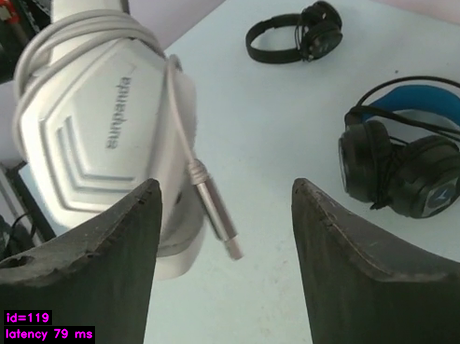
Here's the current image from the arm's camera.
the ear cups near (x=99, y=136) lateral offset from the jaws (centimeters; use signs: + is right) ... -6
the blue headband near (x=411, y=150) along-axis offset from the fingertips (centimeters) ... 19
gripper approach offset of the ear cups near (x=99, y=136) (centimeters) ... 4
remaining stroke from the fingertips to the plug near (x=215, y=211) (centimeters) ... 2
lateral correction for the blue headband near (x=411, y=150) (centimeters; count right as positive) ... 21
